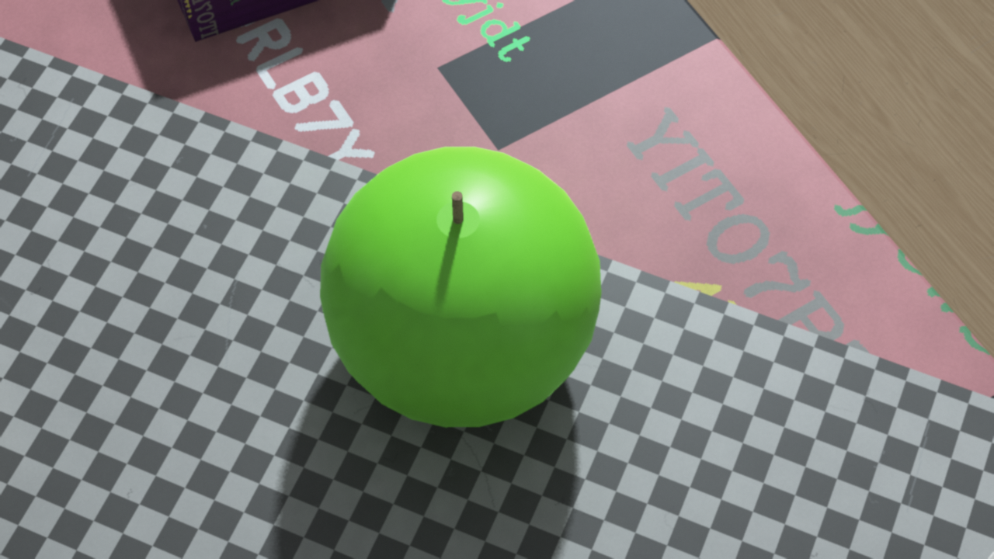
[INFO] lens-to-pixel (343, 213) distance: 38.4 cm.
[INFO] estimated depth of pixel (440, 248): 36.3 cm.
[INFO] pixel (497, 375) camera depth: 36.7 cm.
[INFO] pixel (609, 505) distance from pixel (496, 157): 9.1 cm.
[INFO] pixel (386, 318) range from camera: 36.4 cm.
[INFO] true distance pixel (497, 375) to pixel (343, 213): 5.5 cm.
